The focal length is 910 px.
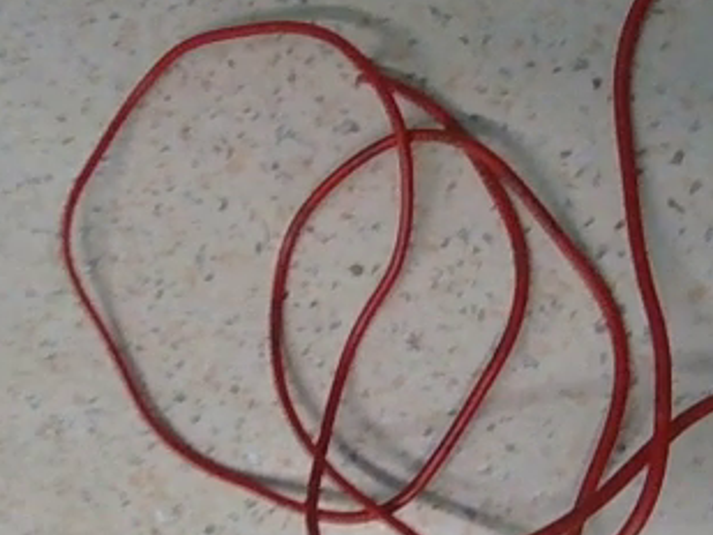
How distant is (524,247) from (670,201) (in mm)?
32

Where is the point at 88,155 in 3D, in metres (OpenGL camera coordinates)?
(-0.084, 0.035, -0.278)

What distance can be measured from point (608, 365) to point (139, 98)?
0.153 m

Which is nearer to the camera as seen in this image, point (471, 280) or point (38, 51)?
point (471, 280)

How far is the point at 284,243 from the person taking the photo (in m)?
0.242

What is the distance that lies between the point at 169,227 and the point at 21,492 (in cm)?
11.1

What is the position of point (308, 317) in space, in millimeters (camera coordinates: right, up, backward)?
(-13, -13, -243)

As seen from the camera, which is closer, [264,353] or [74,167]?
[264,353]

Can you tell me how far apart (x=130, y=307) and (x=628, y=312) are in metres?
0.145

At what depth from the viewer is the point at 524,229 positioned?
0.215 meters

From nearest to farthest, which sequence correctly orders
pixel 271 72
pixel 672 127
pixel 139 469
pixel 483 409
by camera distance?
pixel 672 127
pixel 483 409
pixel 271 72
pixel 139 469

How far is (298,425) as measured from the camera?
23.5 centimetres

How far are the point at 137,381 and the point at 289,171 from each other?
83mm

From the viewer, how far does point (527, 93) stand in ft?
0.702

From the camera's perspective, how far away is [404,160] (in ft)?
0.716

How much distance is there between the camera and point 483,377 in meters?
0.214

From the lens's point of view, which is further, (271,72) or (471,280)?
(271,72)

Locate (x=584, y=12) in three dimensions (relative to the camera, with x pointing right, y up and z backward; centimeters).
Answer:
(5.0, 5.7, -20.8)

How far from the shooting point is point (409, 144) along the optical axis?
21.8cm

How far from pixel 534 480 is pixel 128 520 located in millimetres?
130

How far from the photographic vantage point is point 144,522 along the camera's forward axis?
0.272 metres

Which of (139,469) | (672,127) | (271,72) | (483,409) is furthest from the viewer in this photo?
(139,469)

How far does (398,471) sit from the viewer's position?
0.759 feet
